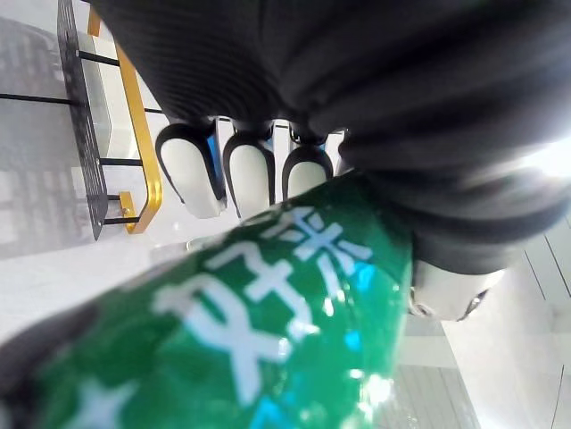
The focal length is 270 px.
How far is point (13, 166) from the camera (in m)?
0.332
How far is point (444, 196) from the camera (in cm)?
6.1
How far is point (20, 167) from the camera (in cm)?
33.6
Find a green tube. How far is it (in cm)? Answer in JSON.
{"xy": [270, 330], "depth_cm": 5.0}
